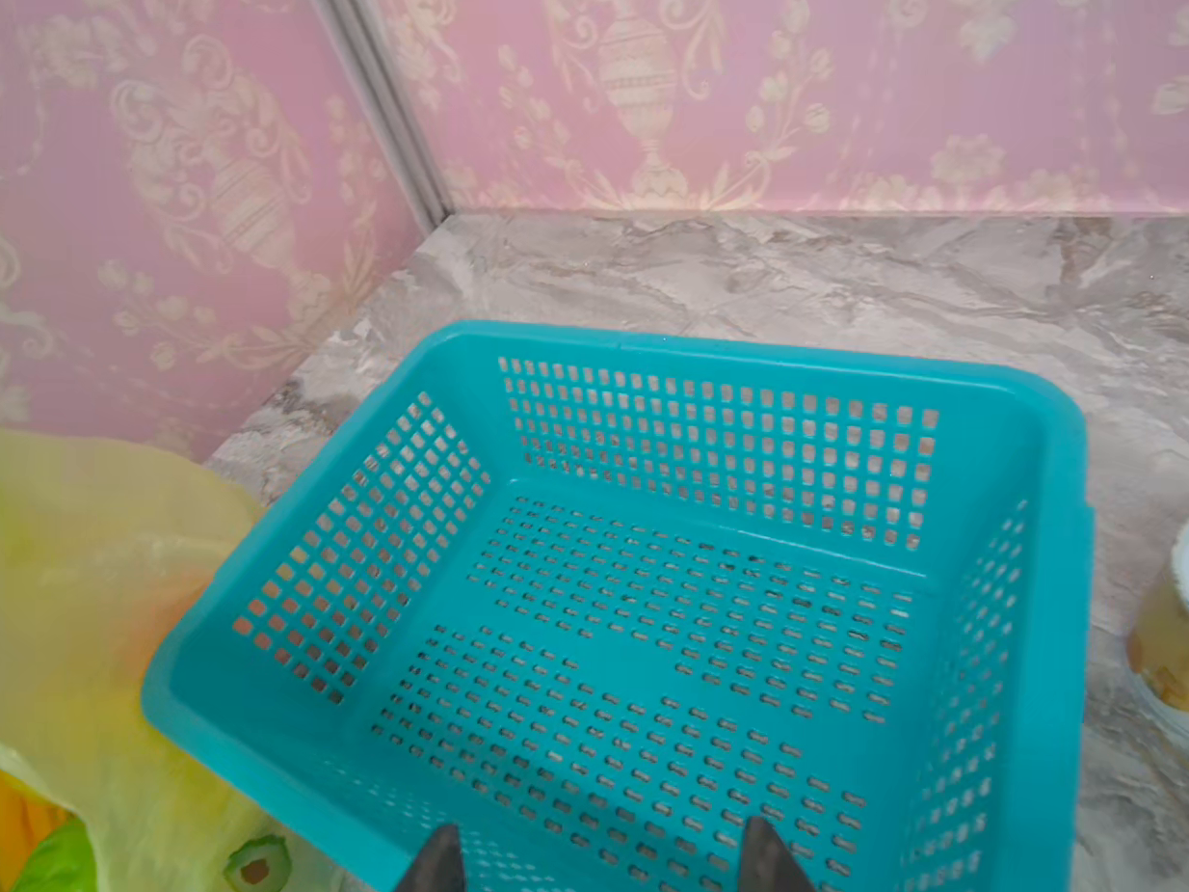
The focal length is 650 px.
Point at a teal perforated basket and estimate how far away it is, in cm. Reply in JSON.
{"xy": [638, 589], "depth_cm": 38.1}
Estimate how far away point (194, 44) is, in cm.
59.4
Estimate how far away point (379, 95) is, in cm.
74.1
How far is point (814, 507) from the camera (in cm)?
34.7
